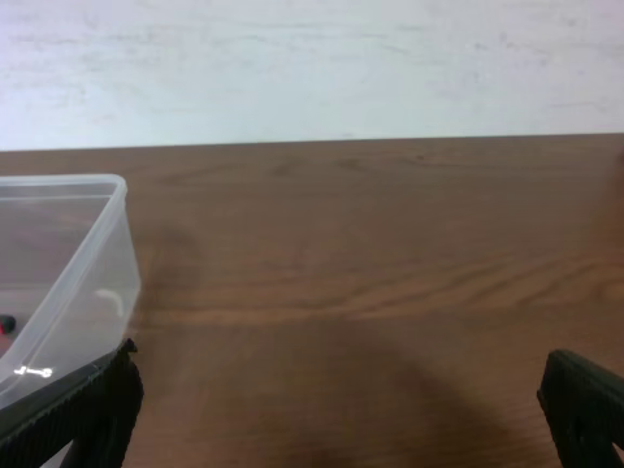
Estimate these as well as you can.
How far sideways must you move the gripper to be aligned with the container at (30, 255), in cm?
24.7 centimetres to the left
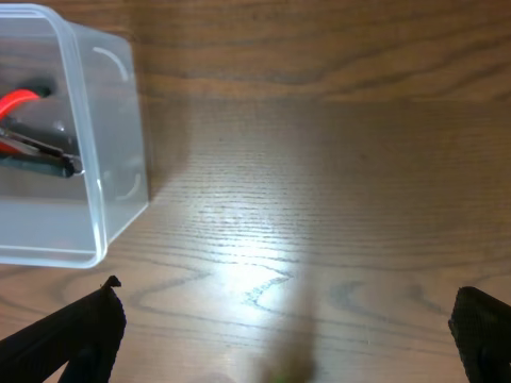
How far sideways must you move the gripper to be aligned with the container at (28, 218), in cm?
27.9 centimetres to the left
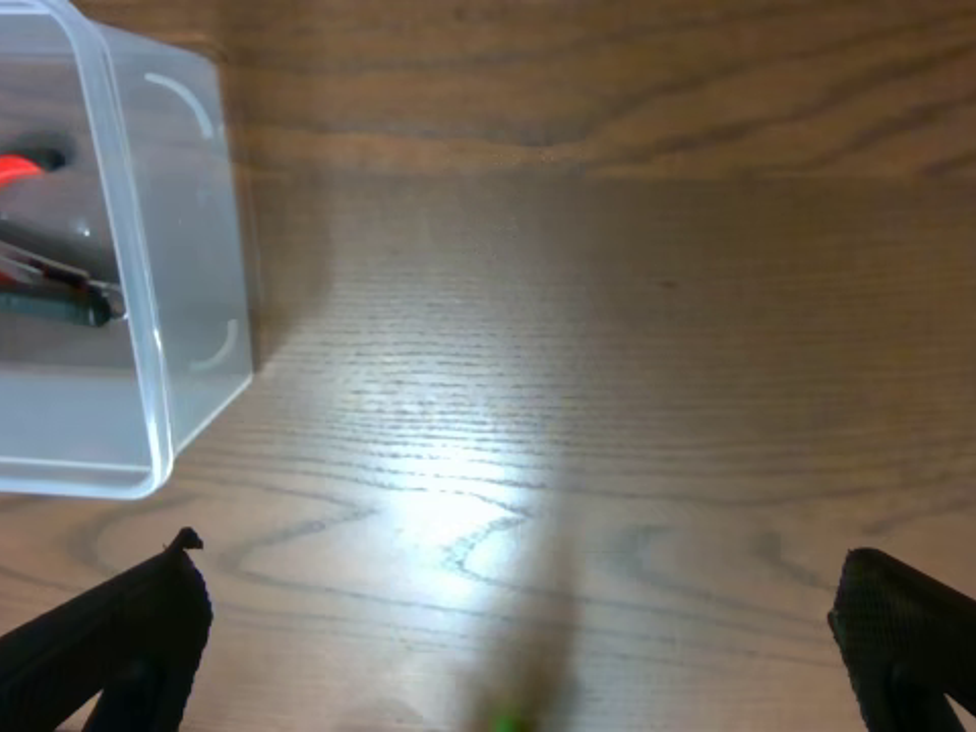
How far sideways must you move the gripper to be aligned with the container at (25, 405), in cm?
27.8 centimetres to the left
